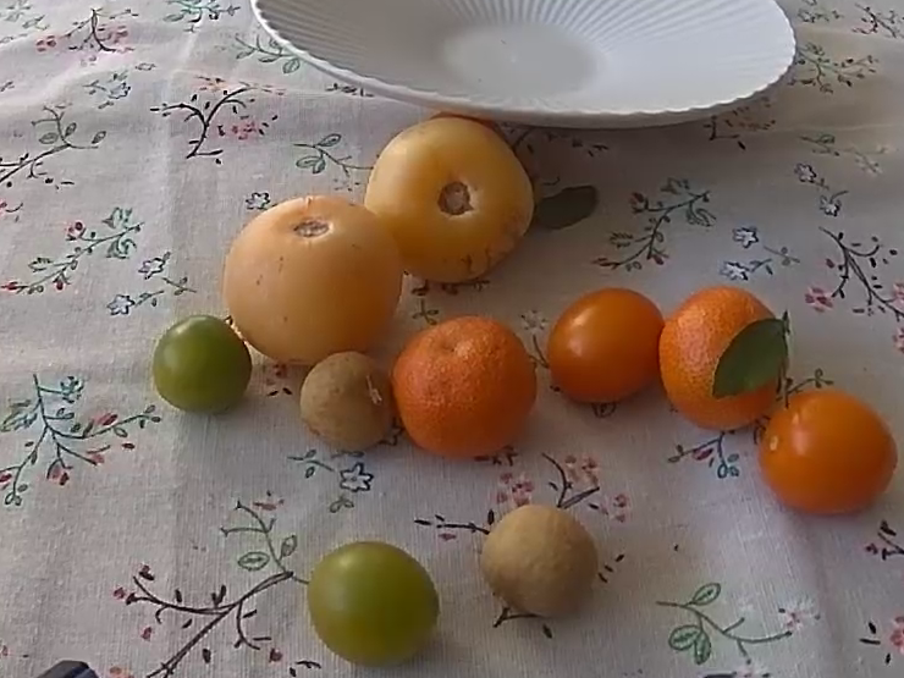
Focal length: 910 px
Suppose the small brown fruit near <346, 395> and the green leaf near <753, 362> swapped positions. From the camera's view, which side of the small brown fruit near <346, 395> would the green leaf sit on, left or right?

Left

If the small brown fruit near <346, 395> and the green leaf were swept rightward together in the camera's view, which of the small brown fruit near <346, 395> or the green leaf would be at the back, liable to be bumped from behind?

The small brown fruit

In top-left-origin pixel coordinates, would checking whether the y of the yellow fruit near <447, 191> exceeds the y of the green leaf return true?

No

